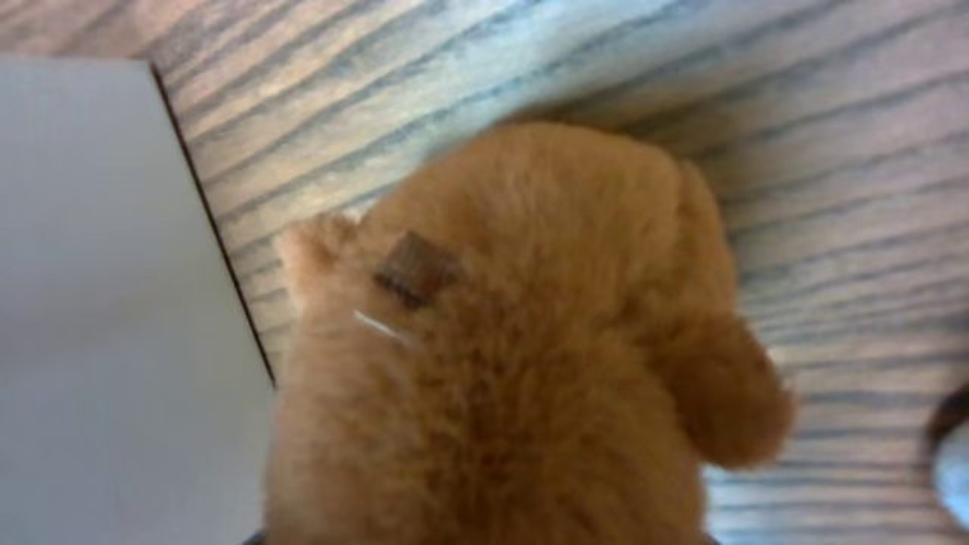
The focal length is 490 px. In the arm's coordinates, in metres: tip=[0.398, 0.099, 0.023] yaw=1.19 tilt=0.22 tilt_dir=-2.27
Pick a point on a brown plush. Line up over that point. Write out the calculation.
Brown plush: at (506, 415)
Spot straight below the gripper: (505, 367)
Offset right in the picture ≈ 0.009 m
Offset up in the picture ≈ 0.028 m, ignoring height (the point only appears below the landing spot because of the viewpoint)
Picture right, in the arm's axes = (cos(yaw), sin(yaw)) = (cos(1.19), sin(1.19)) = (0.372, 0.928)
Picture up, in the arm's axes = (-sin(yaw), cos(yaw)) = (-0.928, 0.372)
Move = offset right × picture right + offset up × picture up = 0.009 × (0.372, 0.928) + 0.028 × (-0.928, 0.372) = (-0.023, 0.019) m
New position = tip + move = (0.398, 0.099) + (-0.023, 0.019) = (0.375, 0.118) m
Distance to move = √((-0.023)² + 0.019²) = 0.030 m
Lined up already (within 0.02 m)? 0.030 ≥ 0.02, so no
